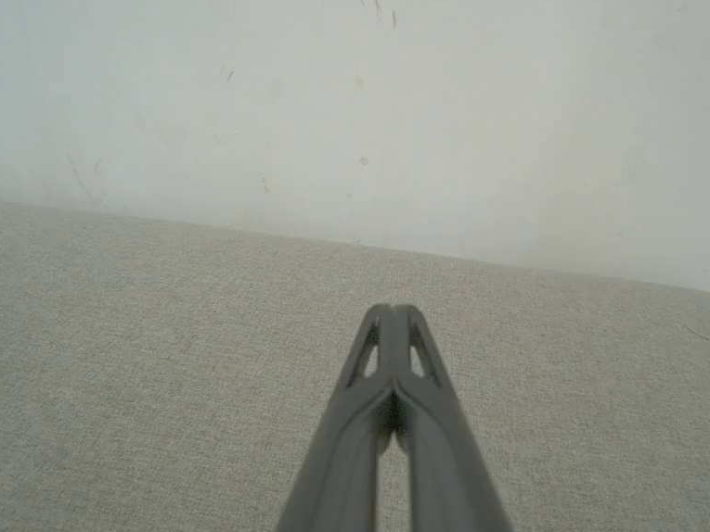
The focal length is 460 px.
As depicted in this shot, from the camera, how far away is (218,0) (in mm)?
477

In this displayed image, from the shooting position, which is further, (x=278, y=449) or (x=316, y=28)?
(x=316, y=28)

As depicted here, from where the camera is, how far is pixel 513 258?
578 mm

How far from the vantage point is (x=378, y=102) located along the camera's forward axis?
0.502 metres

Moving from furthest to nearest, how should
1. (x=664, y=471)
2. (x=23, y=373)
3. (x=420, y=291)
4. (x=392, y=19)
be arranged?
(x=392, y=19) → (x=420, y=291) → (x=23, y=373) → (x=664, y=471)

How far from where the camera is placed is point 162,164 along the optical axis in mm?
608

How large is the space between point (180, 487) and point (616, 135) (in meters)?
0.503

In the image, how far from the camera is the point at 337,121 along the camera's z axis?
525 millimetres

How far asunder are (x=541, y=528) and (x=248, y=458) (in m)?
0.154

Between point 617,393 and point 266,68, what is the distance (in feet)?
1.512

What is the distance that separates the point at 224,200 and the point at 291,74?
0.198m

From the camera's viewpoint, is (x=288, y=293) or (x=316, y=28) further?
(x=316, y=28)

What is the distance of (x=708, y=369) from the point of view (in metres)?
0.328

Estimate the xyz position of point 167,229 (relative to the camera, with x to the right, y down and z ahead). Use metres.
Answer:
(-0.187, -0.037, 0.476)

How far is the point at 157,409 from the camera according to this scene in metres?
0.270

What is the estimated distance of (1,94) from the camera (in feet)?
1.957

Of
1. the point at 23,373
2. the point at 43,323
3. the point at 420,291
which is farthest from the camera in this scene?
the point at 420,291

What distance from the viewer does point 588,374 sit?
311 millimetres

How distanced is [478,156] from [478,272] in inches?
6.17

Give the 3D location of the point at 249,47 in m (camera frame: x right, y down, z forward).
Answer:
(-0.114, -0.235, 0.498)

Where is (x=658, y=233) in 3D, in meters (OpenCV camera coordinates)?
(0.365, -0.039, 0.519)

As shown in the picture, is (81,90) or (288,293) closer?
(288,293)

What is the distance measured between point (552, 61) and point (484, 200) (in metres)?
0.169
